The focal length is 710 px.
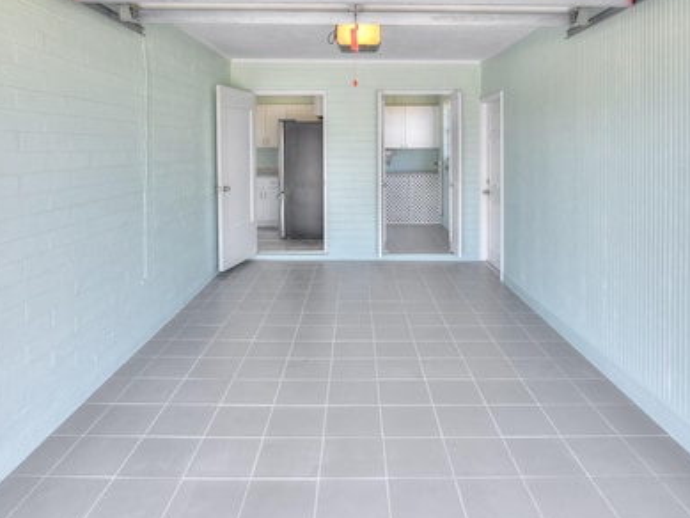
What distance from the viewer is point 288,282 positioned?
7.26 m

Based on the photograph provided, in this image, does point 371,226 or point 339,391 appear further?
point 371,226

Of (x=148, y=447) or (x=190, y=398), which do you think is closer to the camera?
(x=148, y=447)

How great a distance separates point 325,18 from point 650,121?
6.31 feet

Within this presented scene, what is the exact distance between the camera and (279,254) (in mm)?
8767

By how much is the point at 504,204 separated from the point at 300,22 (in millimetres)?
3456

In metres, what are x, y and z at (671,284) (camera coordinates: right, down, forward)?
(1.54, 0.12, 3.31)

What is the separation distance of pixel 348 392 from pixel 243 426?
2.29 feet

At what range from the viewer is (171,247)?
5742mm

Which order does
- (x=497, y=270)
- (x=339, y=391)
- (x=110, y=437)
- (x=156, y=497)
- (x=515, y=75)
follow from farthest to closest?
(x=497, y=270) > (x=515, y=75) > (x=339, y=391) > (x=110, y=437) > (x=156, y=497)

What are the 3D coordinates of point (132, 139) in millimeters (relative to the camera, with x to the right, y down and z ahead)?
(-1399, -788, 4657)

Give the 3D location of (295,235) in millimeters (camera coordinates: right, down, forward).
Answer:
(-735, -356, 10466)

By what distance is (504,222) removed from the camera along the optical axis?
7054 mm

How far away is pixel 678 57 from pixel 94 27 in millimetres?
3049

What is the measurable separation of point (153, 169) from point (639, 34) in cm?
339

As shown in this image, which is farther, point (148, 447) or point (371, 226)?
point (371, 226)

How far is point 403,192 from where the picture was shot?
39.8 ft

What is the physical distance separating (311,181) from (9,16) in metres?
7.41

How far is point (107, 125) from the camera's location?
4.16 meters

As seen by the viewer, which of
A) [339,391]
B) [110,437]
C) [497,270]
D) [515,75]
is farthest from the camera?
[497,270]

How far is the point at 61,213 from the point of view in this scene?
3.47 meters

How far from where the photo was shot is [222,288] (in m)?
6.93

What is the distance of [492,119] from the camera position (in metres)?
8.06
